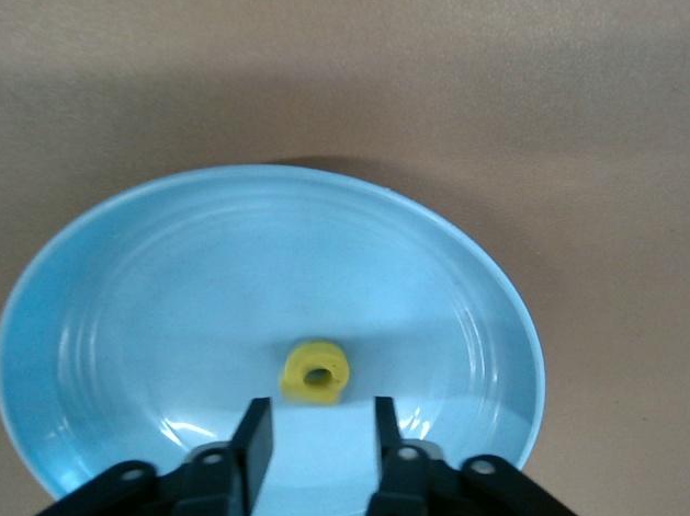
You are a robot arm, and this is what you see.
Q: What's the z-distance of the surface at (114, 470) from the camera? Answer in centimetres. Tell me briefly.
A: From where the picture was taken, the surface at (114, 470) is about 10.8 centimetres away.
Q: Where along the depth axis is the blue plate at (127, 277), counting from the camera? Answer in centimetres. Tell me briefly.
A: The camera is separated from the blue plate at (127, 277) by 14.6 centimetres.
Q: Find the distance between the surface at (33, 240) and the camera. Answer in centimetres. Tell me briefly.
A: The surface at (33, 240) is at a depth of 15.5 centimetres.
